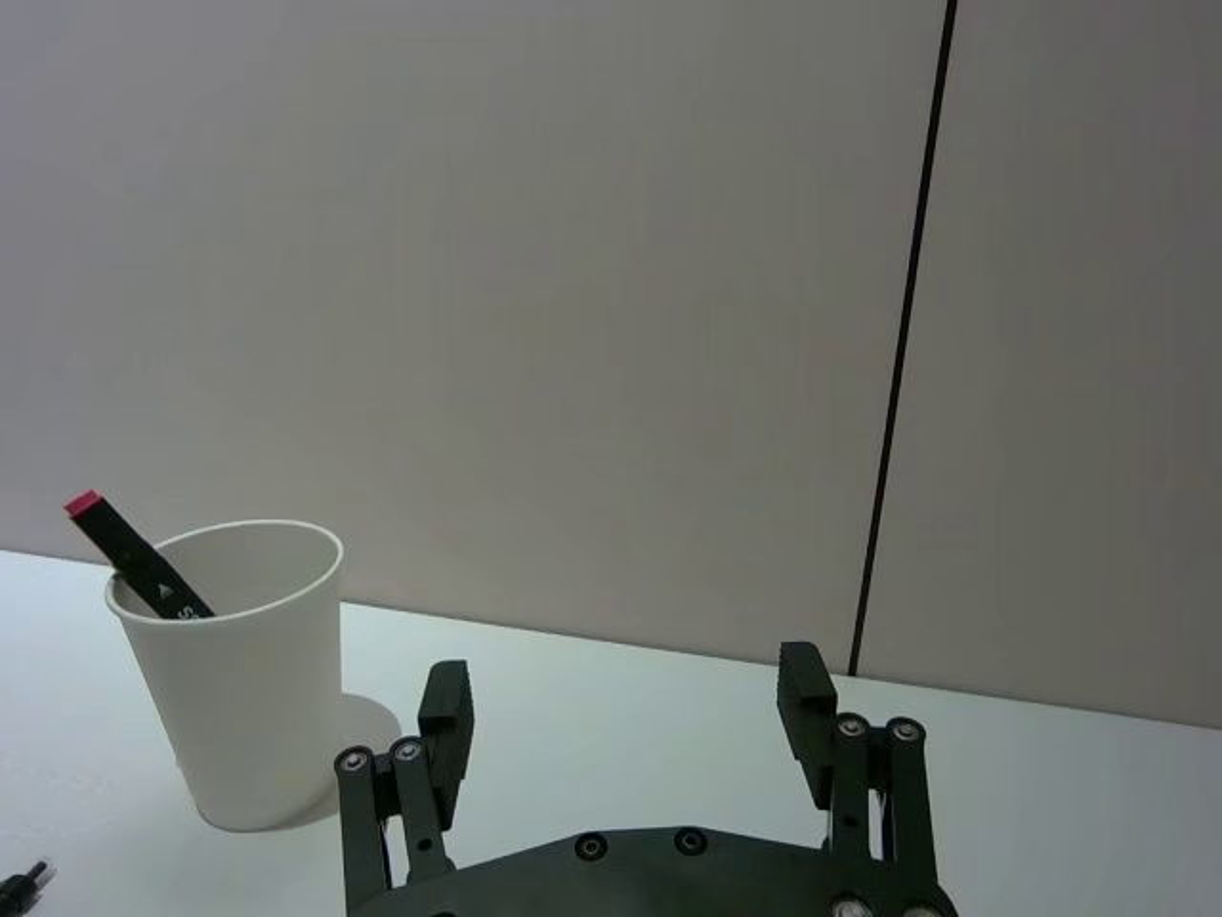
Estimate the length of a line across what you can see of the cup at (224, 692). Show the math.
Real size: about 13.2 cm
Edges: (224, 524), (224, 830)
Apparent size = 830 - 524 = 306 px
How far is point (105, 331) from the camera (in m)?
0.47
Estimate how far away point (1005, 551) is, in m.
0.39
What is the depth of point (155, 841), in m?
0.32
